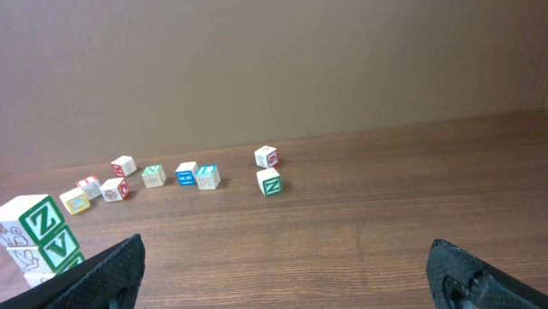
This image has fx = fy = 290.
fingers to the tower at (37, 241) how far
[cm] 23.9
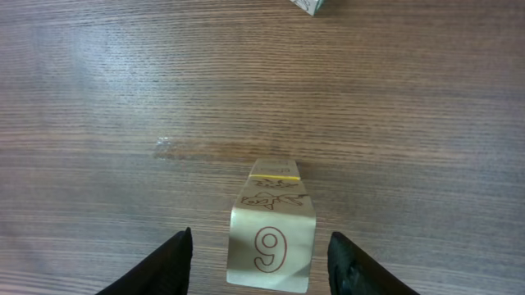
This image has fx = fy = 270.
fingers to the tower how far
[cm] 0.6
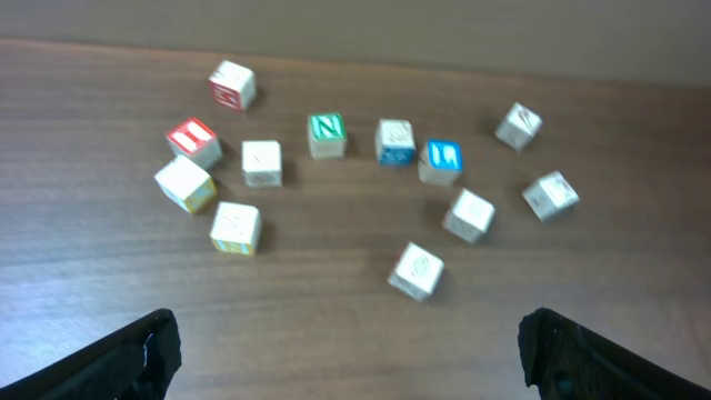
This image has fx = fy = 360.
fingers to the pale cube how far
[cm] 19.3
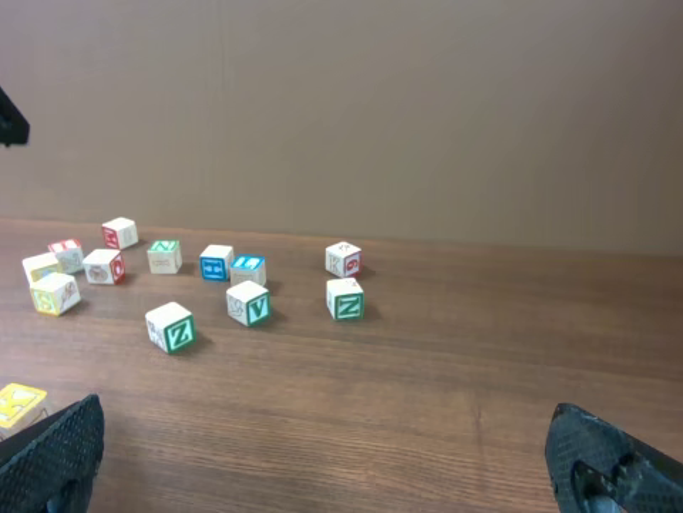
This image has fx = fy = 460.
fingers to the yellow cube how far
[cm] 26.9
